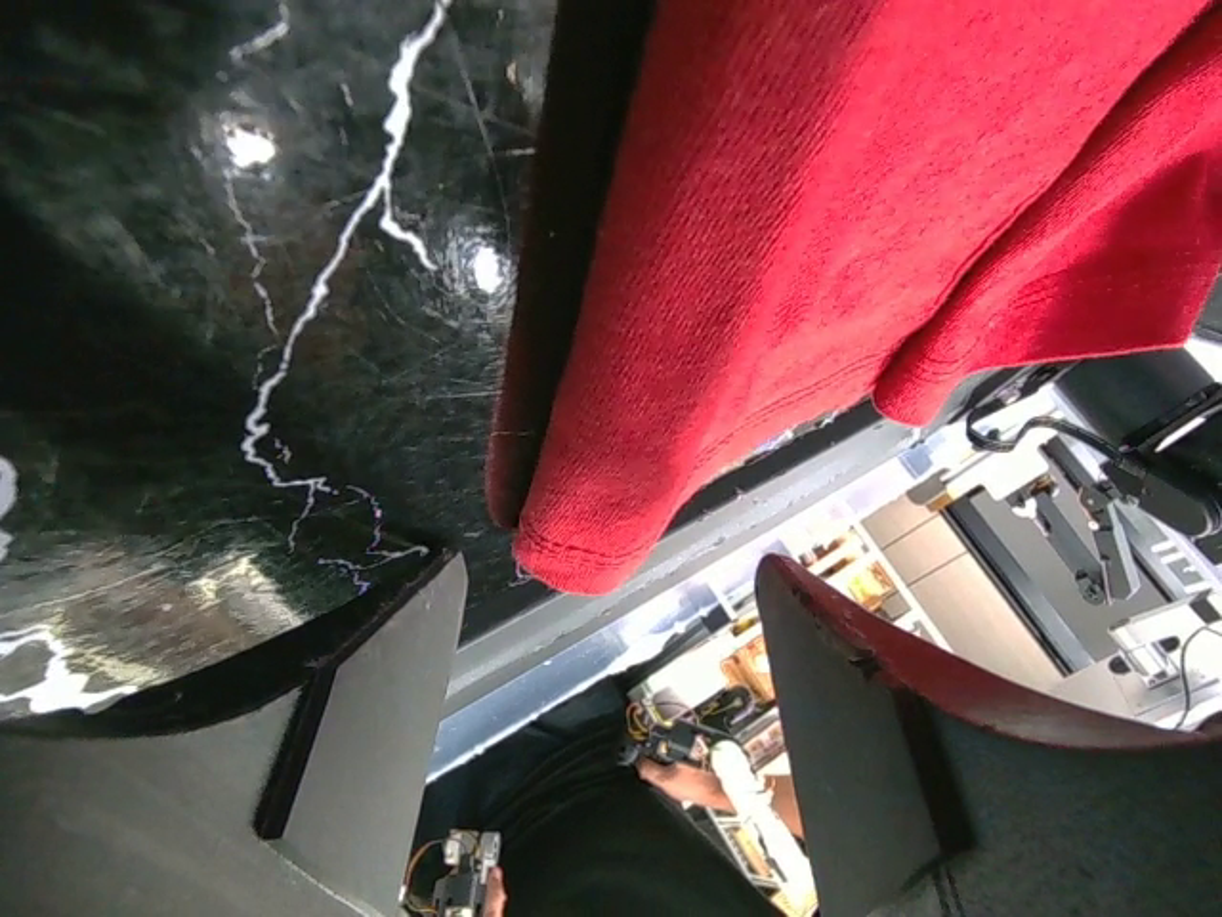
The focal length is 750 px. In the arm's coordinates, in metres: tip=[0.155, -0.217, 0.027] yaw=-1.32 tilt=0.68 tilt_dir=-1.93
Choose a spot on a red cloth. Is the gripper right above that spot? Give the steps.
Red cloth: at (892, 199)
Going straight down, the gripper lands at: (604, 562)
Error right in the image: about 0.059 m
Error up in the image: about 0.056 m
Image right, in the arm's axes = (cos(yaw), sin(yaw)) = (cos(-1.32), sin(-1.32)) = (0.248, -0.969)
Image up, in the arm's axes = (-sin(yaw), cos(yaw)) = (0.969, 0.248)
Move = error right * image right + error up * image up = 0.059 * (0.248, -0.969) + 0.056 * (0.969, 0.248) = (0.069, -0.043) m
Goal = tip + move = (0.155, -0.217) + (0.069, -0.043) = (0.224, -0.260) m
Length of the move = sqrt(0.069^2 + (-0.043)^2) = 0.081 m
Lined up (within 0.02 m)? 0.081 >= 0.02, so no
